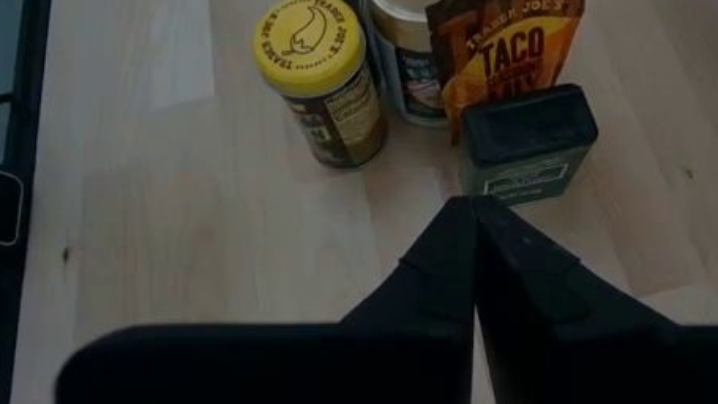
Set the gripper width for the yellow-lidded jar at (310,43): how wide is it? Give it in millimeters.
39mm

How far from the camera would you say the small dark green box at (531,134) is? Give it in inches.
9.1in

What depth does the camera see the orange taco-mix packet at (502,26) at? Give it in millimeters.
236mm

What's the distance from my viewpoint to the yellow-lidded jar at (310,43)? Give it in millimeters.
222mm

